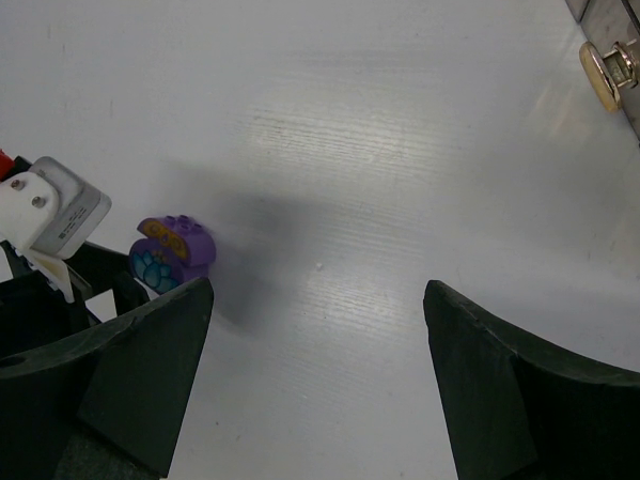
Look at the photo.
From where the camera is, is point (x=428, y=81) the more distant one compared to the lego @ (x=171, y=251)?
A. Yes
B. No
B
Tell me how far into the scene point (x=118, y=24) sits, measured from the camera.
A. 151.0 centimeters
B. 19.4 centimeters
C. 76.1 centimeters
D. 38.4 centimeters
D
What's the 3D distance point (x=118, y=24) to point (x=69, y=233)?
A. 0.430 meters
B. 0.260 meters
B
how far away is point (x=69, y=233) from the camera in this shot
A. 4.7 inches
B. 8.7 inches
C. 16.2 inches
B
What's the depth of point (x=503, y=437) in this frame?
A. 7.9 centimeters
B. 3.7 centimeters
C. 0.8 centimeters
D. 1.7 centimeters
A
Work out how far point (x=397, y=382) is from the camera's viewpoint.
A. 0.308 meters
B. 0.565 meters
A
